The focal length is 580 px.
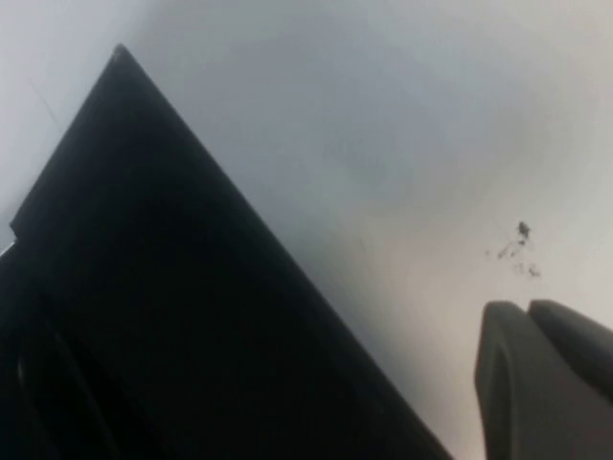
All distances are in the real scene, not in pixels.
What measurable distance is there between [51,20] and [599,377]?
0.201m

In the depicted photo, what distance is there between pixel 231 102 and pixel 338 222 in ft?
0.175

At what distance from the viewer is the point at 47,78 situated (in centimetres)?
20.4

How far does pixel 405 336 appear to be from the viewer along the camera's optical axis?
0.178 metres

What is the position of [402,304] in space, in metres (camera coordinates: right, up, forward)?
(0.030, -0.019, 0.178)

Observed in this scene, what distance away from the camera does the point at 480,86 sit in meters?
0.173

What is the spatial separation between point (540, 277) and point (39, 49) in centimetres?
18.2

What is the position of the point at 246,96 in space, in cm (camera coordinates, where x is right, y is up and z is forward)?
(-1.9, 4.7, 18.9)

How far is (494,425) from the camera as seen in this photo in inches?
4.21

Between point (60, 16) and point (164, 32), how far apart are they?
0.039 m

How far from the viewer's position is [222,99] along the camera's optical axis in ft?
0.626

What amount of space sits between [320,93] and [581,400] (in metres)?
0.132

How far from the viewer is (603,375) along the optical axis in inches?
3.44

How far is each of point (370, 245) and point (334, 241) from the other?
1.1 cm

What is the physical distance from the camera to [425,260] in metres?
0.176

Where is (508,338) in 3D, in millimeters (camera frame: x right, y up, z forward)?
(34, -16, 99)

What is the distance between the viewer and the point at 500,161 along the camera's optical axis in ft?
0.563

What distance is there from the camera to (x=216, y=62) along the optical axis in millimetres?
192
